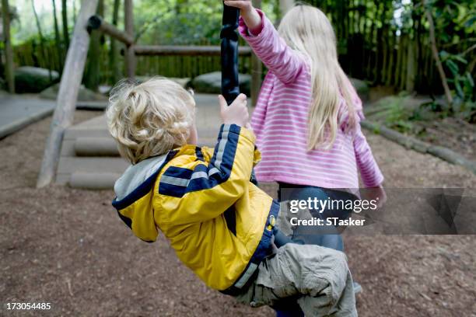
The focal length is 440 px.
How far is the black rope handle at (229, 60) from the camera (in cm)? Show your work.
Opposite edges: (229, 6), (230, 104)
Real size ≈ 29.3 cm
Size in the image = √((230 - 229)² + (104 - 6)²) = 98 px
Distance from the camera = focal length · real size / size in the image = 440 · 29.3 / 98 = 131.6 cm
